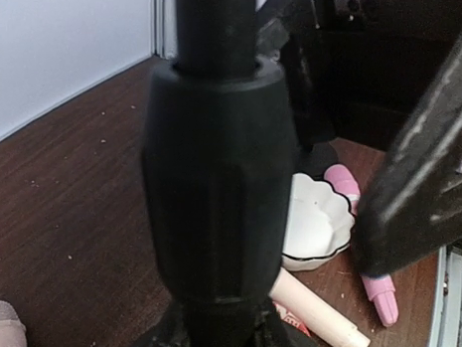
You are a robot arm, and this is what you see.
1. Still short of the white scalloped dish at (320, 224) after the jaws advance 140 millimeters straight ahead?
yes
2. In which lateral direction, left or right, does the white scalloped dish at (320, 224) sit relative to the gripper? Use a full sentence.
Horizontally, the white scalloped dish at (320, 224) is offset from the gripper to the right.
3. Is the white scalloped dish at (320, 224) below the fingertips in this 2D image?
No.
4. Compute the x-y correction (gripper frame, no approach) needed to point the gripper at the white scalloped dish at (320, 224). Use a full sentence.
The alignment correction needed for the white scalloped dish at (320, 224) in gripper coordinates is 130 millimeters to the right and 182 millimeters down.
